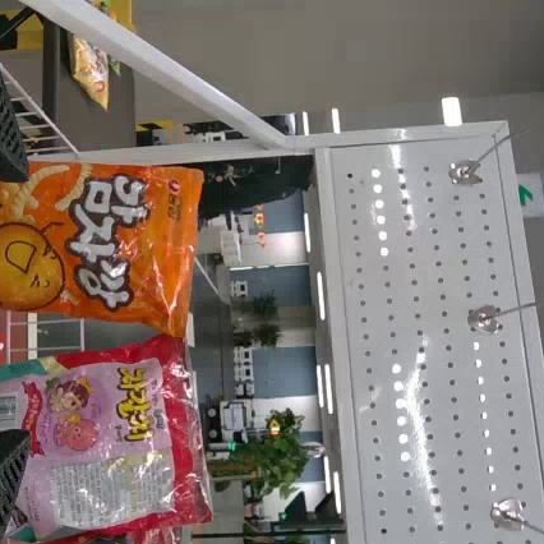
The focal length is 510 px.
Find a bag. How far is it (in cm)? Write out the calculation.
Pixel: (86, 239)
Edge pixels: (65, 313), (75, 164)
Size in pixels = √((75 − 65)² + (313 − 164)²) = 149 px
True size ≈ 13.7 cm
Depth = focal length × true size ÷ size in pixels = 510 × 13.7 ÷ 149 = 46.9 cm
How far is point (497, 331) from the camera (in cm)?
45.4
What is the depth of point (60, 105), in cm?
121.1
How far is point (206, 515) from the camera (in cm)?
45.4
